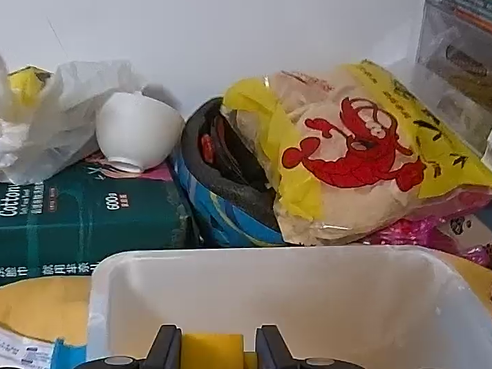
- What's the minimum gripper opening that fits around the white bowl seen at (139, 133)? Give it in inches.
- 3.5in
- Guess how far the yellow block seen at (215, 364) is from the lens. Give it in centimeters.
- 13.2cm
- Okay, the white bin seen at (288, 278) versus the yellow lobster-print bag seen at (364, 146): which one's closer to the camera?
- the white bin
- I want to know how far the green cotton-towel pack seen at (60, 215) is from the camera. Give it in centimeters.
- 46.4cm
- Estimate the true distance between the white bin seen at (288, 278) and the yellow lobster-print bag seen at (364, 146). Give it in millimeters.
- 153mm
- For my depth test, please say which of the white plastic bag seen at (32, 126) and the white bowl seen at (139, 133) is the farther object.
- the white bowl
